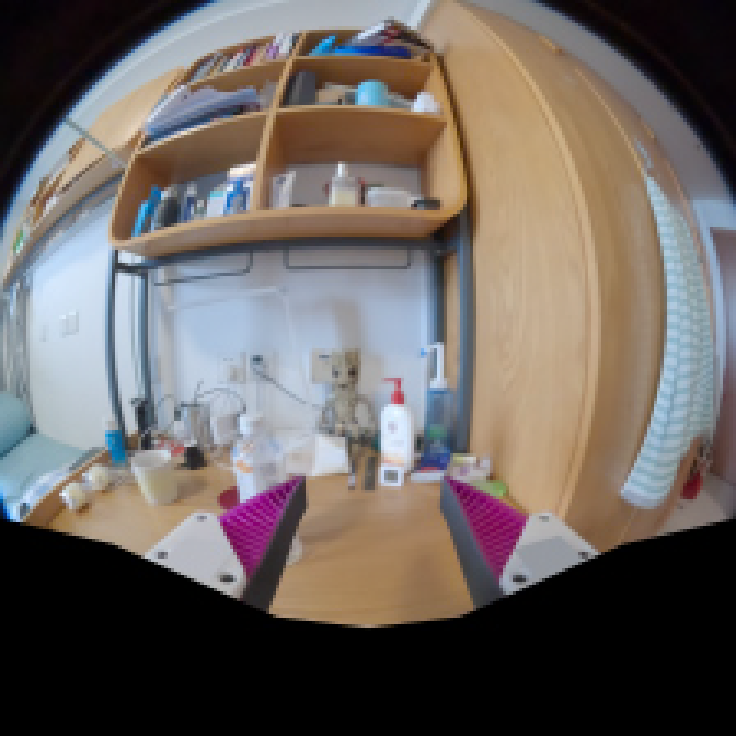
(1) Find the distance between the wooden desk at pixel (x=369, y=560) and the camera. Answer in centimetres.
Solution: About 35.3 centimetres.
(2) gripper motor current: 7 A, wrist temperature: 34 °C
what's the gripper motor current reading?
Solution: The gripper motor current is 7 A.
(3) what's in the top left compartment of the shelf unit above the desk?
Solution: a row of books
(4) So how far away from us is the pale cup at pixel (x=159, y=481) in this picture (centimetres)?
Solution: Around 40.1 centimetres.
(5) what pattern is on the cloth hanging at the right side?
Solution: It has pale blue-green and white stripes.
(6) Tell me the distance from the viewpoint to pixel (x=392, y=593). Answer in centimetres.
Solution: 28.6 centimetres, roughly.
(7) Check which of pixel (x=149, y=307) and the tall wooden panel at pixel (x=560, y=248) is farther from the camera.
Solution: Pixel (x=149, y=307) is deeper.
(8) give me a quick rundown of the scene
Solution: A wooden desk with bottles, a cup, cables and a small figure on it stands against a white wall, with a shelf unit of books and toiletries above. A tall wooden cabinet is on the right with a cloth hanging from it, and two gripper fingers reach in from the bottom.
